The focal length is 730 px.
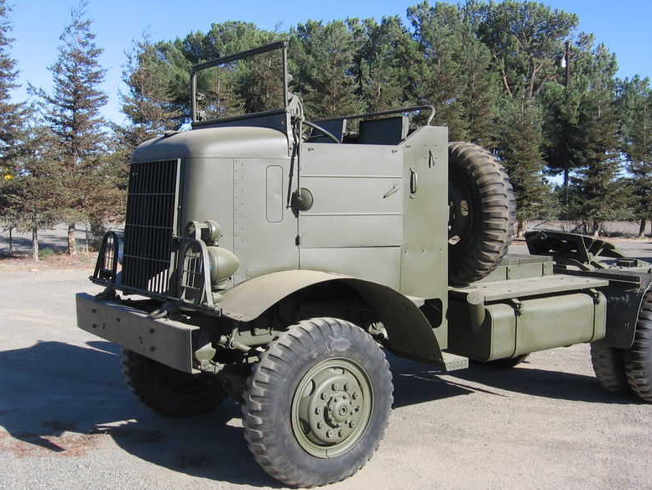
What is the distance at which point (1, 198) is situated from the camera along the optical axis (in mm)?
22656

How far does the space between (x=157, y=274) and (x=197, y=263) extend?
0.53m

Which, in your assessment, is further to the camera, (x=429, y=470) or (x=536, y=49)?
(x=536, y=49)

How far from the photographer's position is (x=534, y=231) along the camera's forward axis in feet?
25.2

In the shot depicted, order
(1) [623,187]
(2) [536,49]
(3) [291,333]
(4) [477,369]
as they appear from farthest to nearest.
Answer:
(2) [536,49]
(1) [623,187]
(4) [477,369]
(3) [291,333]

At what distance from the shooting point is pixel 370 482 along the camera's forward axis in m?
4.73

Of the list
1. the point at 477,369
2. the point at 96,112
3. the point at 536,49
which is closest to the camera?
the point at 477,369

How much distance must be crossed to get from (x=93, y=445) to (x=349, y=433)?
1927mm

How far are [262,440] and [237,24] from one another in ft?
129

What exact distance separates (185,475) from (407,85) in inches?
1386

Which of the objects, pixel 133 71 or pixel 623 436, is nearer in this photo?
pixel 623 436

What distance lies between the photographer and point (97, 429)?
5723 millimetres

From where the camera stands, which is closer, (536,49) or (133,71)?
(133,71)

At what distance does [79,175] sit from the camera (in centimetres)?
2428

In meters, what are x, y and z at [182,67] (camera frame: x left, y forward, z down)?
(7.03, 36.36, -8.70)

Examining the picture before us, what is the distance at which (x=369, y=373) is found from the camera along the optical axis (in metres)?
4.81

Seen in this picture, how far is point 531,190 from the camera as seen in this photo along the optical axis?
3533cm

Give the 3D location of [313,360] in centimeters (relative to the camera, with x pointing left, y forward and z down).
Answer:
(8, 455, 72)

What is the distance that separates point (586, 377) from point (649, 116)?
1490 inches

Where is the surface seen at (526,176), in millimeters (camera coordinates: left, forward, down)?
(-9777, 35505, -3334)

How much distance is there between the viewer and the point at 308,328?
15.0ft

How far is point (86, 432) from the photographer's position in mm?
5623

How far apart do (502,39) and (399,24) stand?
10.7 meters
